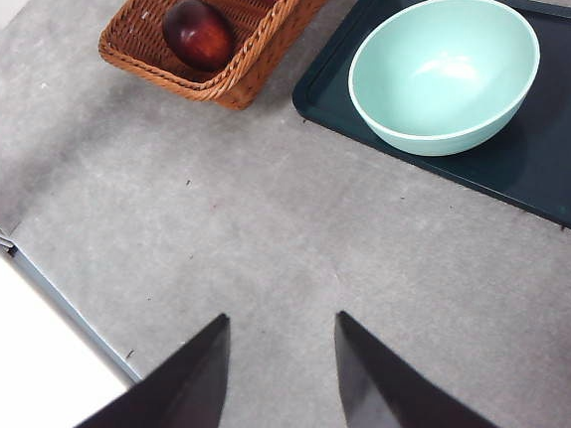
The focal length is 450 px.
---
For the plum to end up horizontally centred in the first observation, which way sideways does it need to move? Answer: Right
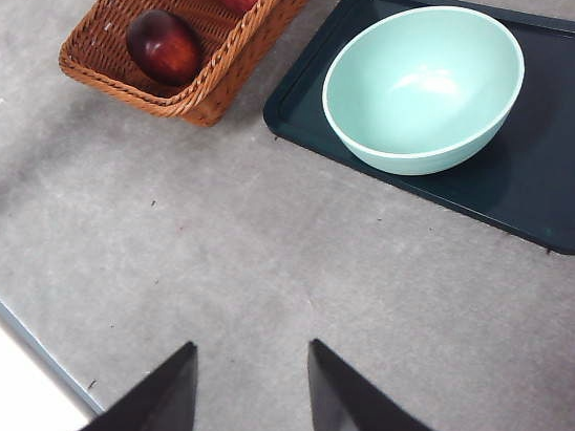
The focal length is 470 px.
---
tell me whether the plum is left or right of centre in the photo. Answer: Left
